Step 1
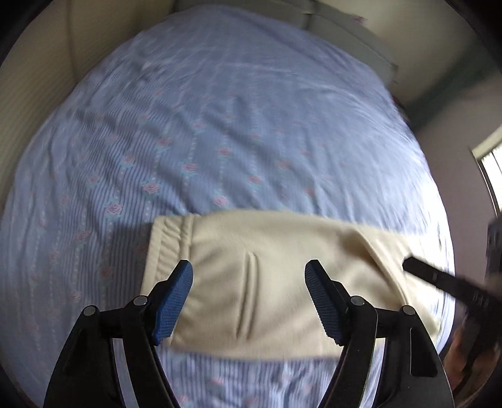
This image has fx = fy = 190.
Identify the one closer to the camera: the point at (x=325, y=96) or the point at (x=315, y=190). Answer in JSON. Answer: {"result": "point at (x=315, y=190)"}
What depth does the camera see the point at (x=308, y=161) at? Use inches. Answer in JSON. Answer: {"result_in": 13.6}
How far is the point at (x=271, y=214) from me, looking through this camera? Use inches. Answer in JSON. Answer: {"result_in": 10.8}
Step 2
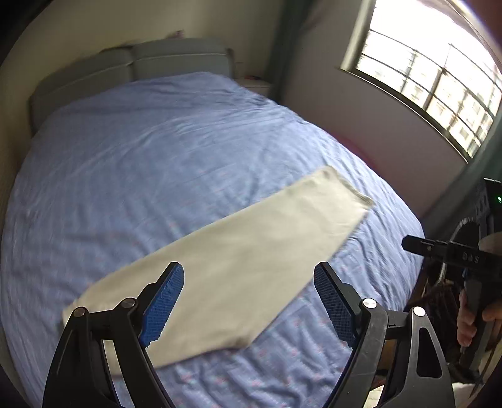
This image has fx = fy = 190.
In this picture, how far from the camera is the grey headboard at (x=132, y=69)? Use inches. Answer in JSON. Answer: {"result_in": 39.3}
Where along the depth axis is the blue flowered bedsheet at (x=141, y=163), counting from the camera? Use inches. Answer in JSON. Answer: {"result_in": 22.2}
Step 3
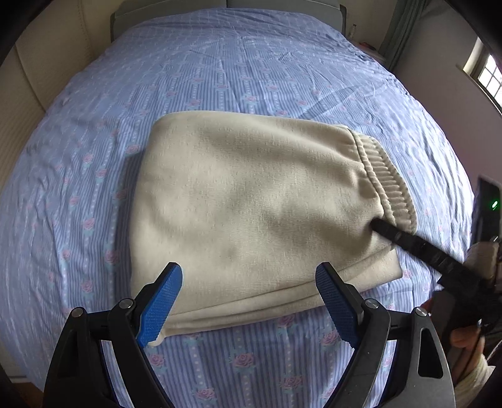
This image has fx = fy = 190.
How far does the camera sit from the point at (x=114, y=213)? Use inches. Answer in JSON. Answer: {"result_in": 8.1}
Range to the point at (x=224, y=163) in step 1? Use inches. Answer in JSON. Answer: {"result_in": 11.4}
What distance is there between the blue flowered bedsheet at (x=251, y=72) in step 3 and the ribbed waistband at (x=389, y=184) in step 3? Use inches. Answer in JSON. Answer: {"result_in": 15.2}
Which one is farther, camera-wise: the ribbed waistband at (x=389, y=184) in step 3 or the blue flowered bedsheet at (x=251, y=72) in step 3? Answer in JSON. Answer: {"result": "blue flowered bedsheet"}
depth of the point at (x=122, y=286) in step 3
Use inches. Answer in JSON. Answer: {"result_in": 6.7}
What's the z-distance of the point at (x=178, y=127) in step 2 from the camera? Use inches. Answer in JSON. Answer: {"result_in": 29.2}
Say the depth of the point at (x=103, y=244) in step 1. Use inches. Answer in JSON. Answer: {"result_in": 7.7}
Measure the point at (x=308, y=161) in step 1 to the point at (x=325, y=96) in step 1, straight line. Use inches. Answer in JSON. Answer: {"result_in": 13.4}
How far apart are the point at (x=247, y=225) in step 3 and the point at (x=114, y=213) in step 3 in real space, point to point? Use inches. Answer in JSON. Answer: {"result_in": 6.9}
